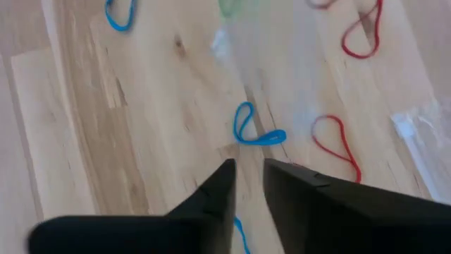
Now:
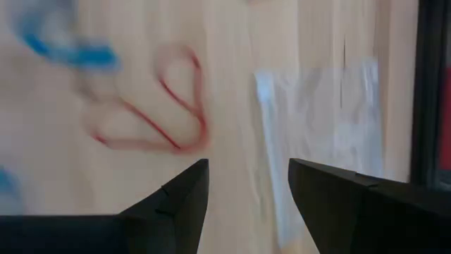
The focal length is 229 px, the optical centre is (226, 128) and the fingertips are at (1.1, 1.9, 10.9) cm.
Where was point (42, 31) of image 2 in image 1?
[241, 130]
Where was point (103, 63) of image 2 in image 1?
[275, 140]
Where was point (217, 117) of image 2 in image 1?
[368, 161]
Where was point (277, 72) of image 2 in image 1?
[412, 107]
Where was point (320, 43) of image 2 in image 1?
out of view
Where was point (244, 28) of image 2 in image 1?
[372, 83]
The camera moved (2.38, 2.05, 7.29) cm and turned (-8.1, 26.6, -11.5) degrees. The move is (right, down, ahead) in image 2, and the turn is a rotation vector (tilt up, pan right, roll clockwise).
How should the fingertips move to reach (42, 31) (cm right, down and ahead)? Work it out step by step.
Same point in image 1: (241, 130)
Lens distortion: small
Without the rotation = (241, 130) rotated by (8.1, -26.6, 11.5) degrees = (132, 88)
Disparity in x = 132 - 42 = 90 px
Pixels from centre = 132 - 226 = -94 px
Depth = (focal length * move right - pixels from centre * move ahead) / disparity = (229 * 2.38 - (-94) * 7.29) / 90 = (545.02 - (-685.26)) / 90 = 1230.28 / 90 = 13.7 cm
Right of the camera = (x - centre x) * depth / focal length = (42 - 226) * 13.7 / 229 = -11.0 cm
Down from the camera = (y - centre y) * depth / focal length = (31 - 128) * 13.7 / 229 = -5.8 cm
Offset = (right, down, depth) - fingertips = (-11.0, -5.8, 13.7) - (1.1, 1.9, 10.9) = (-12.1, -7.7, 2.8) cm
Is that point where the fingertips would close? no
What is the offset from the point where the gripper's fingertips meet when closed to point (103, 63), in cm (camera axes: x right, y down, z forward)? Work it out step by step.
Same point in image 1: (275, 140)
Lens distortion: small
Without the rotation = (275, 140) rotated by (8.1, -26.6, 11.5) degrees = (167, 106)
Disparity in x = 167 - 103 = 64 px
Pixels from centre = 167 - 226 = -59 px
Depth = (focal length * move right - pixels from centre * move ahead) / disparity = (229 * 2.38 - (-59) * 7.29) / 64 = (545.02 - (-430.11)) / 64 = 975.13 / 64 = 15.2 cm
Right of the camera = (x - centre x) * depth / focal length = (103 - 226) * 15.2 / 229 = -8.2 cm
Down from the camera = (y - centre y) * depth / focal length = (63 - 128) * 15.2 / 229 = -4.3 cm
Offset = (right, down, depth) - fingertips = (-8.2, -4.3, 15.2) - (1.1, 1.9, 10.9) = (-9.3, -6.2, 4.3) cm
Is that point where the fingertips would close? no
